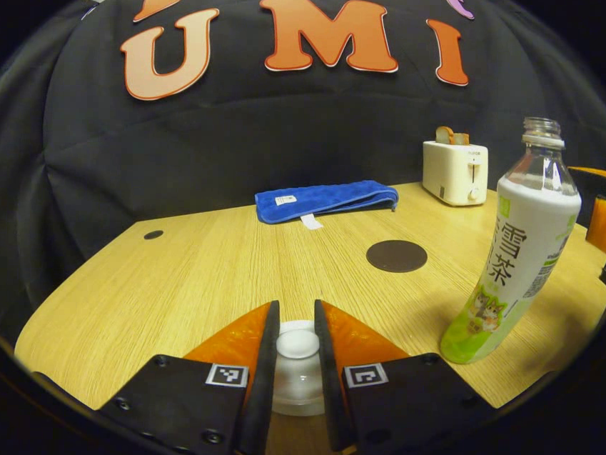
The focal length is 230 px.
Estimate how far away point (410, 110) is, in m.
0.499
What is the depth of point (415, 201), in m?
0.498
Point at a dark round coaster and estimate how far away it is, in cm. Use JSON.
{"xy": [395, 256], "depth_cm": 31.3}
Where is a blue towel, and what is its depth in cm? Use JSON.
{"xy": [284, 203], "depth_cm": 53.5}
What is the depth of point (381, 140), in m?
0.550
